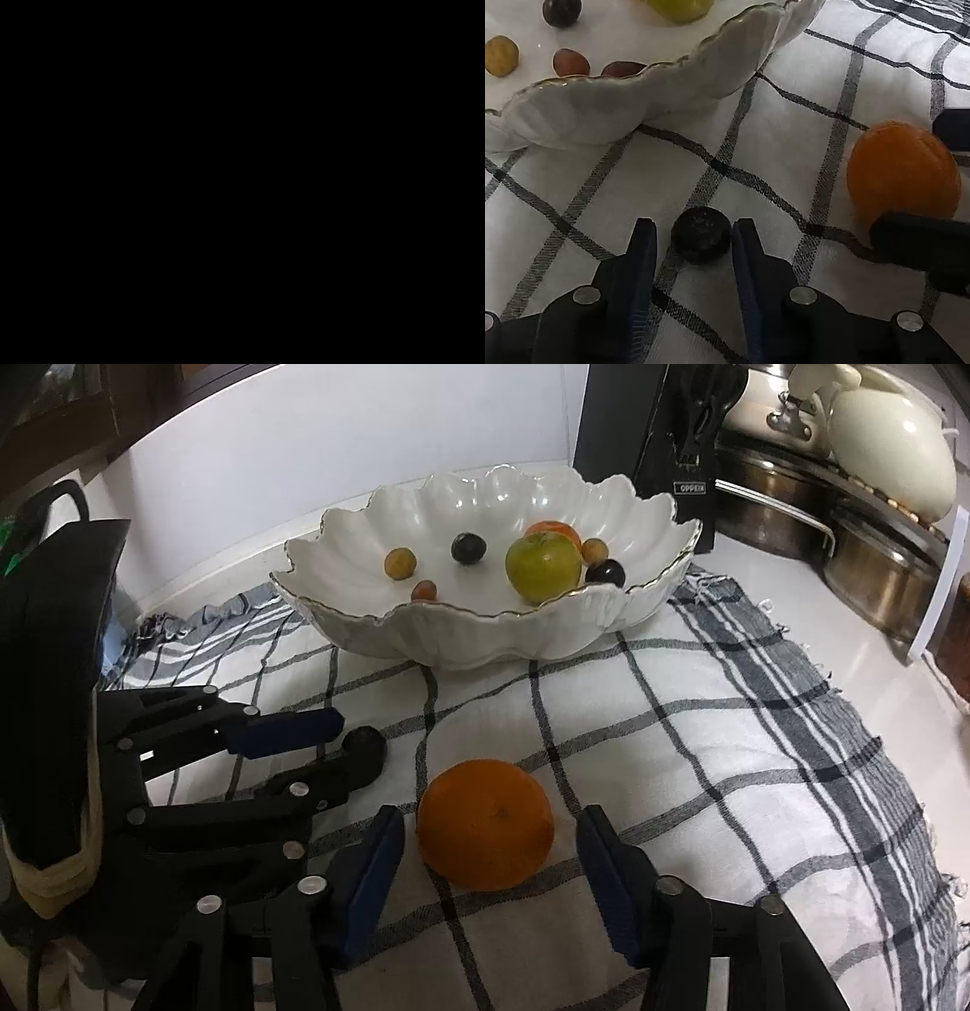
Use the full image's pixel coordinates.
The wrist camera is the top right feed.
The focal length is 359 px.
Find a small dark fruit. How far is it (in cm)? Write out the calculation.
Pixel: (701, 235)
Edges: (698, 265), (704, 206)
Span in the image = sqrt((704 - 698)^2 + (265 - 206)^2) = 59 px
True span: about 2.2 cm
Distance = focal length * true span / span in the image = 359 * 2.2 / 59 = 13.4 cm
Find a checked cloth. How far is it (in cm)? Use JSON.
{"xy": [559, 208], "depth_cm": 15.0}
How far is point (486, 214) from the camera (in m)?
0.15
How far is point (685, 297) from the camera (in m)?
0.12
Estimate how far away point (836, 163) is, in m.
0.15
